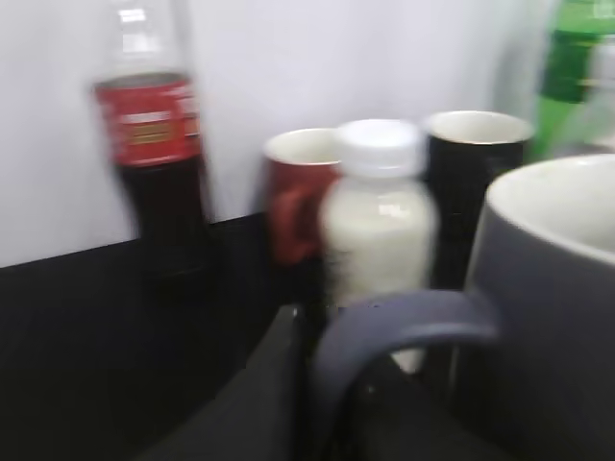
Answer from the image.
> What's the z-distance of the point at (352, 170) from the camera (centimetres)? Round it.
Approx. 21 cm.
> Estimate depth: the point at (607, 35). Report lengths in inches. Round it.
Approx. 16 in.
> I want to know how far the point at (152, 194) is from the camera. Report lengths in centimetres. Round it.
Approx. 29 cm.
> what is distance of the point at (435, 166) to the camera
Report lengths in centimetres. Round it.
Approx. 37 cm.
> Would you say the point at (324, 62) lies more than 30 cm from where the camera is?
Yes.
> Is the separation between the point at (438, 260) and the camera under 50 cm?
Yes.
